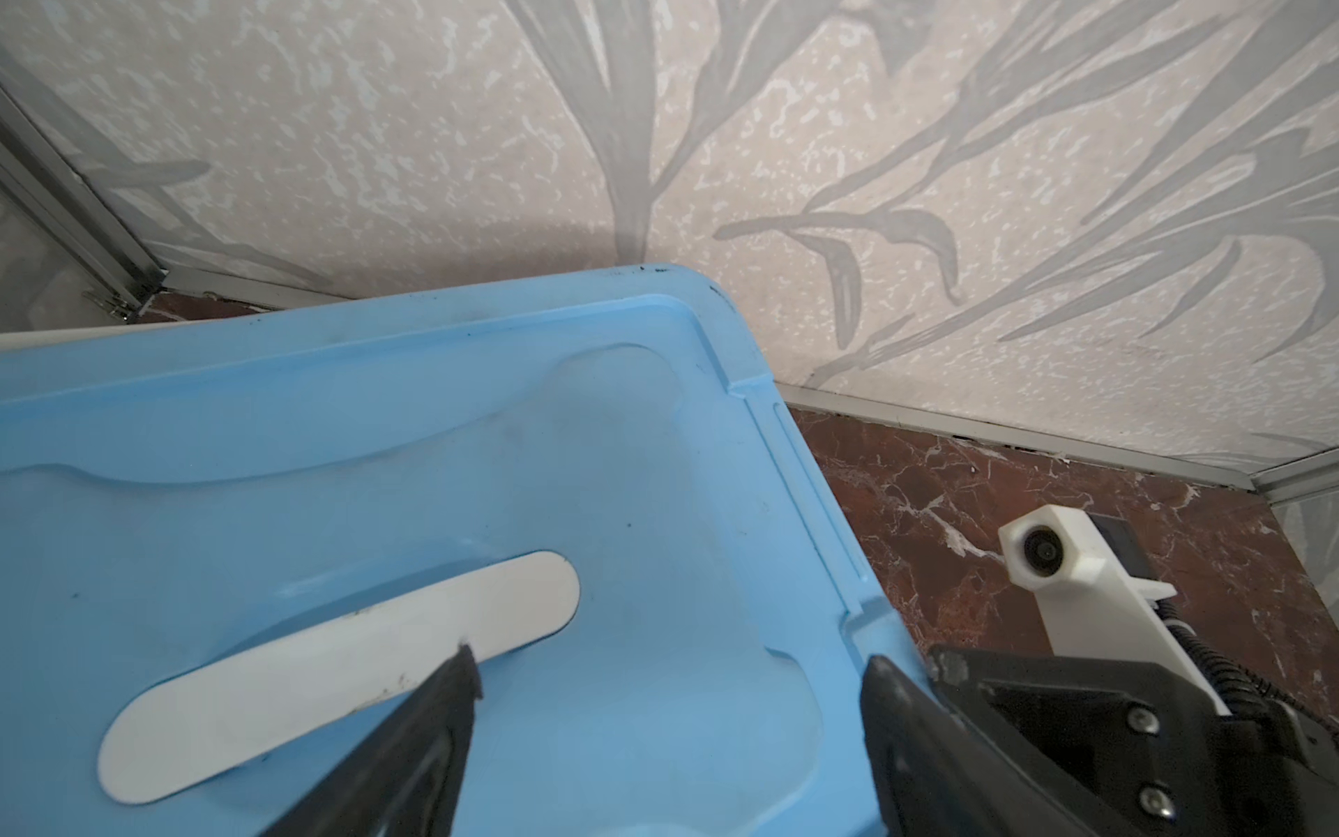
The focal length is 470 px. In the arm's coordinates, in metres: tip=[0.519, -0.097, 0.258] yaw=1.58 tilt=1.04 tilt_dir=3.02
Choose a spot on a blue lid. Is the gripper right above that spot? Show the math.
Blue lid: pixel (588, 376)
Spot straight below the gripper: (614, 704)
Error right in the picture ≈ -0.018 m
Error up in the picture ≈ 0.121 m
Picture right, in the arm's axes = (cos(yaw), sin(yaw)) = (cos(1.58), sin(1.58)) = (-0.009, 1.000)
Picture up, in the arm's axes = (-sin(yaw), cos(yaw)) = (-1.000, -0.009)
Move = error right × picture right + error up × picture up = -0.018 × (-0.009, 1.000) + 0.121 × (-1.000, -0.009) = (-0.121, -0.019) m
New position = tip + move = (0.519, -0.097) + (-0.121, -0.019) = (0.398, -0.116) m
Distance to move = √((-0.121)² + (-0.019)²) = 0.122 m
Lined up (within 0.02 m)? 0.122 ≥ 0.02, so no
